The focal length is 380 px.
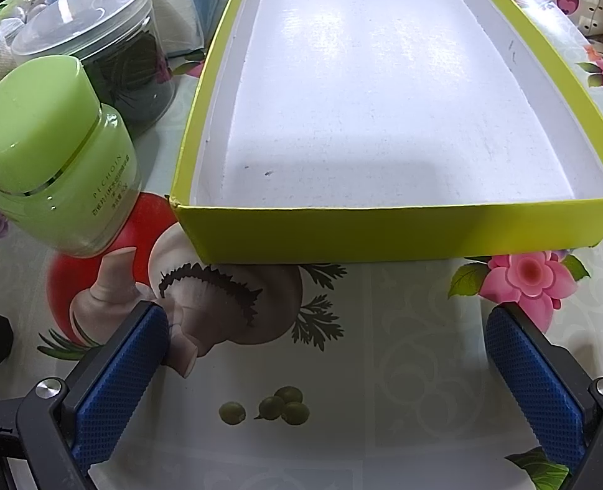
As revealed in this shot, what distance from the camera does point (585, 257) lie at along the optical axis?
0.117 metres

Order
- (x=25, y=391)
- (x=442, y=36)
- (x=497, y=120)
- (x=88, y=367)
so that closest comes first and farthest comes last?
(x=88, y=367)
(x=25, y=391)
(x=497, y=120)
(x=442, y=36)

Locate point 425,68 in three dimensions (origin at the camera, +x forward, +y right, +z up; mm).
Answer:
(170, 62, 88)

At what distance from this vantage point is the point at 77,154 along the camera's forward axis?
0.100 metres

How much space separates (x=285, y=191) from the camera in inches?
5.41

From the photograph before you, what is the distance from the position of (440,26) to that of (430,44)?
0.027m

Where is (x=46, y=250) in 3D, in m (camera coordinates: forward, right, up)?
(0.133, -0.105, -0.006)

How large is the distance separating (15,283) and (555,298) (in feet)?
0.681

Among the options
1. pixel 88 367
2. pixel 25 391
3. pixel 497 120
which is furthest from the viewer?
pixel 497 120

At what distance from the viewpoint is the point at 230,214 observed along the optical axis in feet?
0.313

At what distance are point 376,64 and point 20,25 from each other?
229 mm

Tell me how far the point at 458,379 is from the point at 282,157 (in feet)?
0.332

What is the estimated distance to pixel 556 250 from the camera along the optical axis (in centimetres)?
11.8

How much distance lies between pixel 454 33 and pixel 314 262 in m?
0.169

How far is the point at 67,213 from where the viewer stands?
0.106 metres

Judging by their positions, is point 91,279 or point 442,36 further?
point 442,36

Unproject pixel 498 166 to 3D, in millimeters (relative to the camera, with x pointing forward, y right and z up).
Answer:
(137, 79, 30)

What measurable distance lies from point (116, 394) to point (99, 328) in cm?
4.4

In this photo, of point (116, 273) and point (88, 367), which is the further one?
point (116, 273)

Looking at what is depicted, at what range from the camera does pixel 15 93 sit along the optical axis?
9.0cm

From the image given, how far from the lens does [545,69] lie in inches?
5.40

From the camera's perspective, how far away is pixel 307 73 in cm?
17.0

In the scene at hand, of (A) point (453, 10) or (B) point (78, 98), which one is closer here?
(B) point (78, 98)
